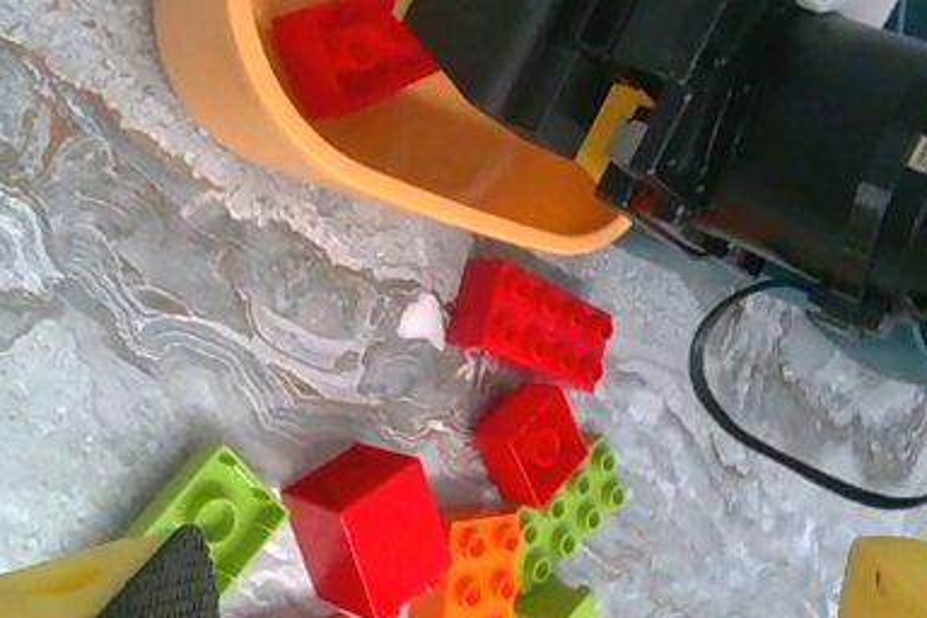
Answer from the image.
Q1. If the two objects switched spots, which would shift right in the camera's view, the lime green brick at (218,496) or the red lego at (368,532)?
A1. the lime green brick

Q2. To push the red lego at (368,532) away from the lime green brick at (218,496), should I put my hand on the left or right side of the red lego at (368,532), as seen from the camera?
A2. left

